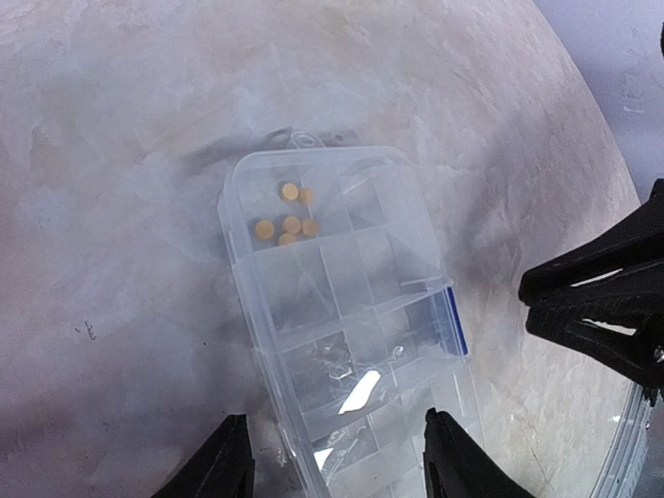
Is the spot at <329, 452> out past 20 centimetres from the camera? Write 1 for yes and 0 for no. 0
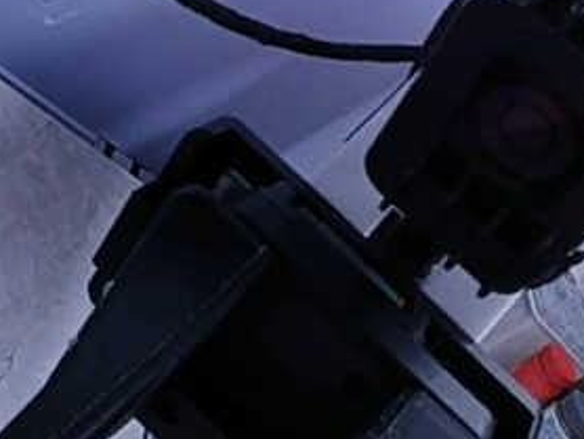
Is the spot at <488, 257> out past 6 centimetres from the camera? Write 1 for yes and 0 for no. 1
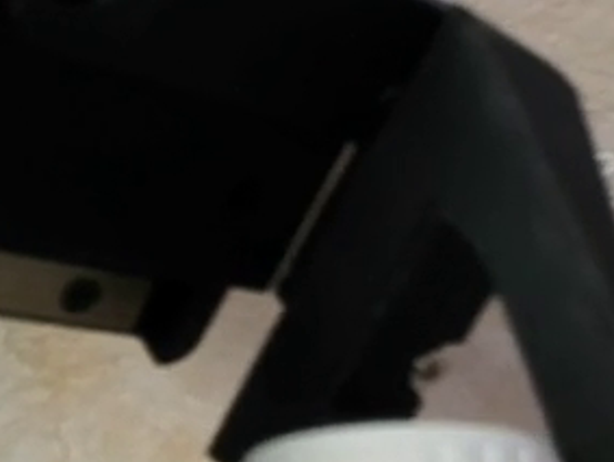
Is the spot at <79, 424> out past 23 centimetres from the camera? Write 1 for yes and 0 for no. 1
